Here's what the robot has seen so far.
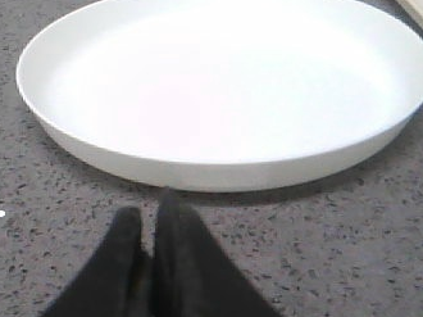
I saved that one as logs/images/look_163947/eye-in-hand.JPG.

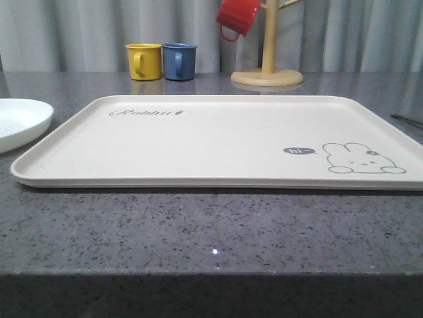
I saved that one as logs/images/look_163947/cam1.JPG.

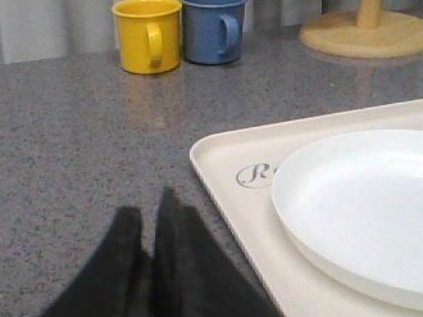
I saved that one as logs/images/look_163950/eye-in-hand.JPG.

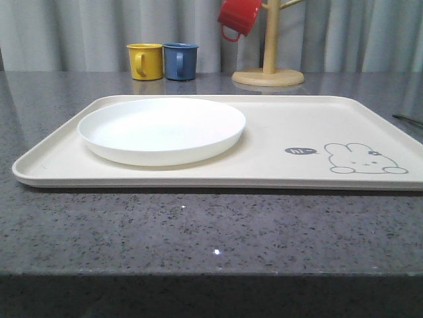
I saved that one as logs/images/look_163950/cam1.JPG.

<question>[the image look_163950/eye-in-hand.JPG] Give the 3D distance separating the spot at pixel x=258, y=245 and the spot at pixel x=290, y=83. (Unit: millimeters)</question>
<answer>283 millimeters.</answer>
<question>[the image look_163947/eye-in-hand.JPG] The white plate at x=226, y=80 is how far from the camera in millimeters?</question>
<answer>305 millimeters.</answer>
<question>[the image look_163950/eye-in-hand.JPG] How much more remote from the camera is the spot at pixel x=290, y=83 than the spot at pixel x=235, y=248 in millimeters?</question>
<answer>248 millimeters.</answer>
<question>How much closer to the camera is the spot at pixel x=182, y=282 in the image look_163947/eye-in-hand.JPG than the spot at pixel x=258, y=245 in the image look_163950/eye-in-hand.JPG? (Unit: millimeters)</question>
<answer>316 millimeters.</answer>
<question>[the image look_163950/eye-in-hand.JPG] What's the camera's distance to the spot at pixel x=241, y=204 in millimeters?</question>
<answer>447 millimeters.</answer>
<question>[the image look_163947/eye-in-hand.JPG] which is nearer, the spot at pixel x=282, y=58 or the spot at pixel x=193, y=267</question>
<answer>The spot at pixel x=193, y=267.</answer>
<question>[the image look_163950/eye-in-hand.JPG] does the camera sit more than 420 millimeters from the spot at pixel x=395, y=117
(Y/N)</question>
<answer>Y.</answer>
